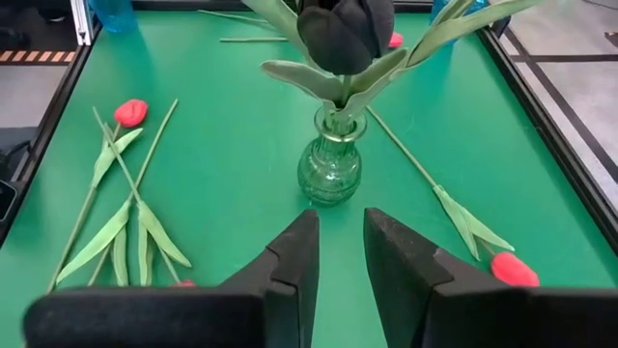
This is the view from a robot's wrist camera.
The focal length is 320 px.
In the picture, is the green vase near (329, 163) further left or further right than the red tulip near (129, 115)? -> right
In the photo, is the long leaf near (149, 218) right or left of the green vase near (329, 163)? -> left
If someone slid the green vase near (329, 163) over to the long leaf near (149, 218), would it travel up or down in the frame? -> down
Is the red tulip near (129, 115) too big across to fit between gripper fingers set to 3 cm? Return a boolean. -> true
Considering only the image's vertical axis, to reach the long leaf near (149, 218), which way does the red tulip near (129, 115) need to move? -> down
